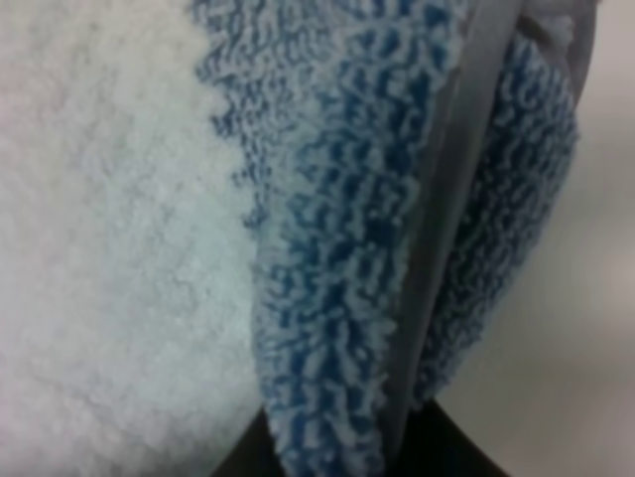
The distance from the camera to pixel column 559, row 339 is 22.5 cm.
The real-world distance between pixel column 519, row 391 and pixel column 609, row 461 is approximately 6.5 cm.
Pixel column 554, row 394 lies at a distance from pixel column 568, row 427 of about 1.9 cm.
